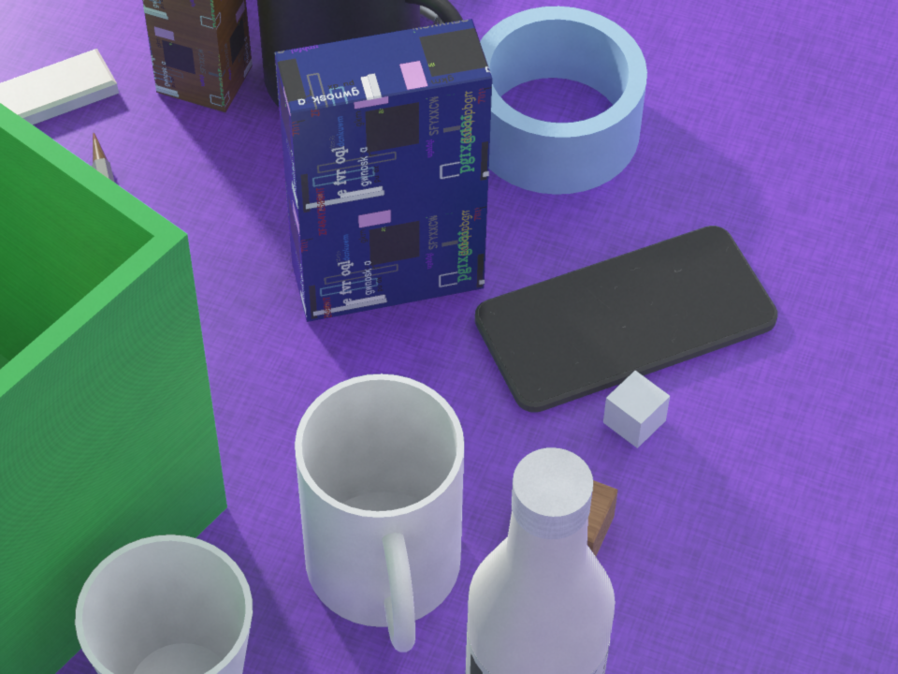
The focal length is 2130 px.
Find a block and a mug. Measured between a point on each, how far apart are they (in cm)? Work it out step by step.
Block: at (636, 409), depth ≈ 106.5 cm
Mug: at (381, 469), depth ≈ 104.1 cm
Offset in the image plane ≈ 13.0 cm
Depth offset = 106.5 - 104.1 = 2.4 cm
Straight-line distance = sqrt(offset in the image plane^2 + depth offset^2) = sqrt(13.0^2 + 2.4^2) = 13.2 cm
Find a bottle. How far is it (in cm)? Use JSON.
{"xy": [543, 579], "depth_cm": 82.7}
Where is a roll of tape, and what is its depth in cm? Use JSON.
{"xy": [572, 58], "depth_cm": 120.7}
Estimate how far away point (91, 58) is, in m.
1.21
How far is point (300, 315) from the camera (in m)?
1.12
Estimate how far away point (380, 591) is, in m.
0.99
